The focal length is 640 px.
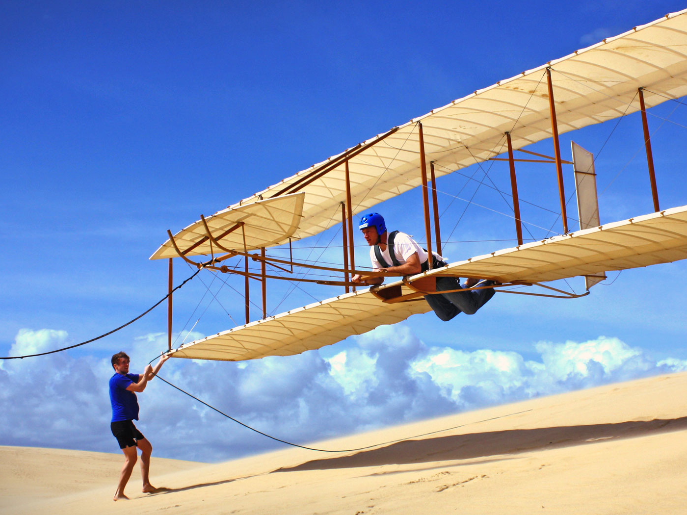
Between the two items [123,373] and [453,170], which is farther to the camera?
[453,170]

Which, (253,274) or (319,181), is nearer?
(253,274)

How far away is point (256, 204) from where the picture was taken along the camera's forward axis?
10.7 meters

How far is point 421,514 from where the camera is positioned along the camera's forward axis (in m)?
4.03

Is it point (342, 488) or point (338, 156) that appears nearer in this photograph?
point (342, 488)

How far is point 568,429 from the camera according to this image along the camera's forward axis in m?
8.18

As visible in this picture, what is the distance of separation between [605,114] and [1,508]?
35.0 ft

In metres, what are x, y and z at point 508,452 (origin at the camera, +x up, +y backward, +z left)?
(-2.19, -7.04, -1.85)

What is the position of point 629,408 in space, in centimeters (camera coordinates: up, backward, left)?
(-223, -912, -421)

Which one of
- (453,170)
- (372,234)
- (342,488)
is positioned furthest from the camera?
(453,170)

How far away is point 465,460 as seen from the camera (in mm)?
6942

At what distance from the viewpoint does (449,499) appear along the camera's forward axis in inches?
172

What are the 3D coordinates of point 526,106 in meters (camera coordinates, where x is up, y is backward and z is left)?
(2.39, -9.92, -2.89)

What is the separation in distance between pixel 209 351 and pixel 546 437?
711 centimetres

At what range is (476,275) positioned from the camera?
28.1 ft

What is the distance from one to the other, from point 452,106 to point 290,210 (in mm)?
3385

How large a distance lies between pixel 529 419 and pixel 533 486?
6.78m

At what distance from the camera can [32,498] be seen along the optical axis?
38.9 ft

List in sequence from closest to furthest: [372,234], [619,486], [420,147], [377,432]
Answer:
[619,486], [372,234], [420,147], [377,432]

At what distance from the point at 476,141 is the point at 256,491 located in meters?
6.99

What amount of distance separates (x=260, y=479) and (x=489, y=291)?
404cm

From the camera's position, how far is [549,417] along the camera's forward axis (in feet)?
33.5

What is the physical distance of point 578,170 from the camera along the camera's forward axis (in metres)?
10.5
